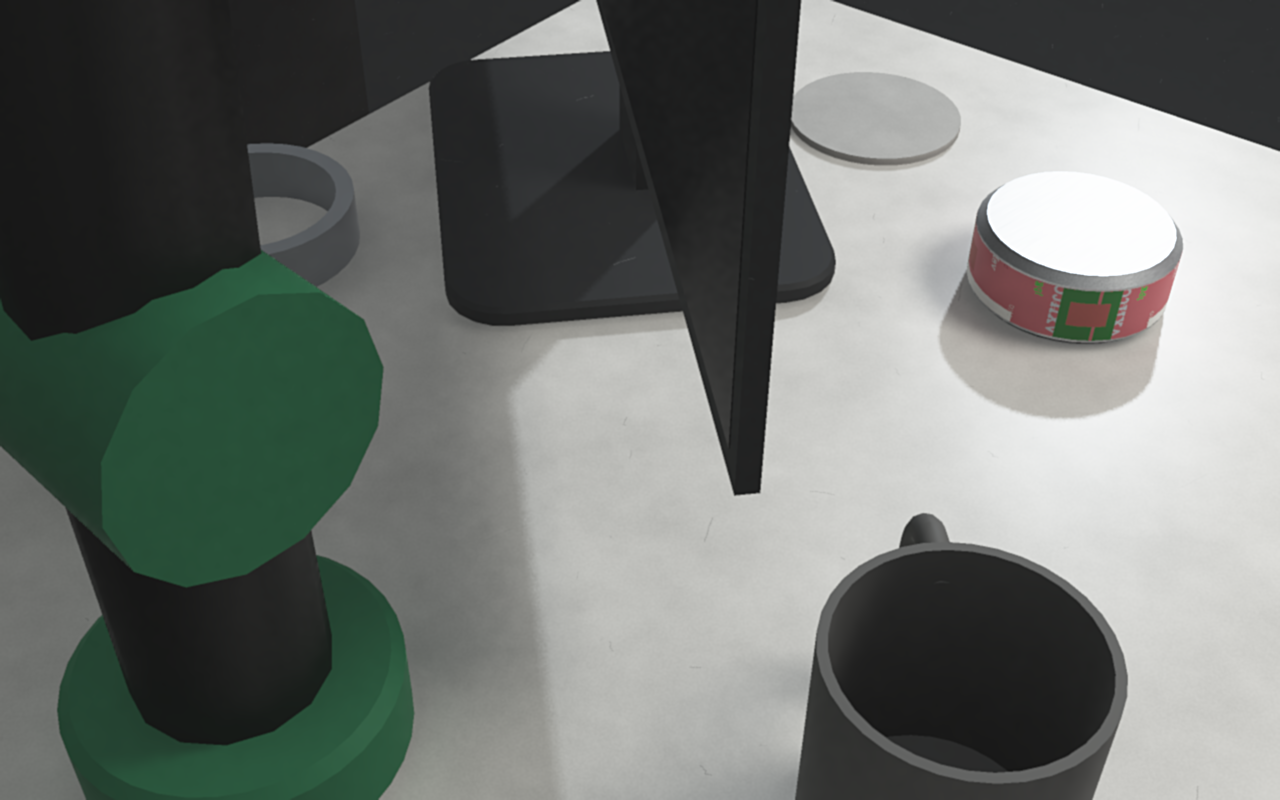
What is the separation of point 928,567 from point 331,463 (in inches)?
6.48

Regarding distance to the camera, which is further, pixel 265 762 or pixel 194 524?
pixel 265 762

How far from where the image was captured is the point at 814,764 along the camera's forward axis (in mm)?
393

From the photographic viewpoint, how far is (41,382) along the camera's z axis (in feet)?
1.07

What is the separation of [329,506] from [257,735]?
87 mm

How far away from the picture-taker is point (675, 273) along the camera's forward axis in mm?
519

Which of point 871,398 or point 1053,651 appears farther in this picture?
point 871,398

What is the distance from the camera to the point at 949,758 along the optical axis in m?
0.45

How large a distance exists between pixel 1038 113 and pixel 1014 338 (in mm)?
191

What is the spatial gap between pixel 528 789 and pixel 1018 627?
153 mm

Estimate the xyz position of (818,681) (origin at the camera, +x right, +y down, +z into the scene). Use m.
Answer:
(0.045, 0.072, 0.378)

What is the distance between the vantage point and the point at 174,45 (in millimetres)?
295

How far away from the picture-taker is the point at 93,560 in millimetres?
379

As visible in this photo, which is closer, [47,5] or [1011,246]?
[47,5]

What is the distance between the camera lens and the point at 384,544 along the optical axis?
52.6cm

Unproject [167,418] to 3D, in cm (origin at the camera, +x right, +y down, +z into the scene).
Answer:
(-10.2, 0.4, 32.2)

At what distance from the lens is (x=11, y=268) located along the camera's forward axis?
32.0 cm
